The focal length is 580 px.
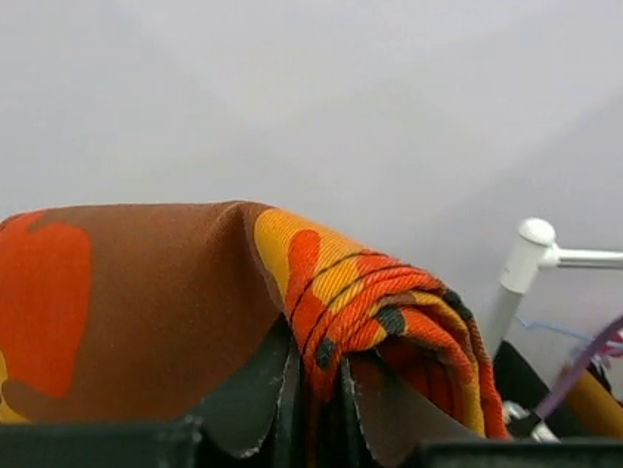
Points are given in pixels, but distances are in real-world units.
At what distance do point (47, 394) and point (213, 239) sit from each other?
0.081m

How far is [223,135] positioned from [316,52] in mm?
120

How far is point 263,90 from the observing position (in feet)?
1.834

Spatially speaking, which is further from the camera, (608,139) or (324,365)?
(608,139)

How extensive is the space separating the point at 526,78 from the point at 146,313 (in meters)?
0.556

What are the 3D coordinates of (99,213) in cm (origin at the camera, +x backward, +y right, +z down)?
(-18.6, -6.8, -0.7)

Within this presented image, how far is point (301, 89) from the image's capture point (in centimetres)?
56.7

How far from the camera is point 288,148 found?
0.595m

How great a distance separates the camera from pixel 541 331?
0.801m

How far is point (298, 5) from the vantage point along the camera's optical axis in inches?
20.63

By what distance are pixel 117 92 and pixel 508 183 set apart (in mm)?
438

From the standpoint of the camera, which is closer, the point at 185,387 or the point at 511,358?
the point at 185,387

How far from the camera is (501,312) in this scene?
0.510m

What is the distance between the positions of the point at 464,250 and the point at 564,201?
13.7cm

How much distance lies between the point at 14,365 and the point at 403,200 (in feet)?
1.689

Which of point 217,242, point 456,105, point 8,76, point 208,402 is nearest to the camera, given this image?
point 208,402

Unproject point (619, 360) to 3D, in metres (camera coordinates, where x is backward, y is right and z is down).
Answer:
(-0.775, 0.420, 0.173)

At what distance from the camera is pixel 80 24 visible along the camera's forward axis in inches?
19.52

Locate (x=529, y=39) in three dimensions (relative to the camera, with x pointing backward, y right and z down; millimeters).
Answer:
(-588, 221, -198)

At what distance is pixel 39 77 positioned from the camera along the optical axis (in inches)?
20.06

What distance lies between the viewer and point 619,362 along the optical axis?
77.4 centimetres

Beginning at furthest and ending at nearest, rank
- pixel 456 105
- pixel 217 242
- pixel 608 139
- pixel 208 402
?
pixel 608 139 > pixel 456 105 > pixel 217 242 > pixel 208 402

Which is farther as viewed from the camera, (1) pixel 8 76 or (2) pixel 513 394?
(2) pixel 513 394
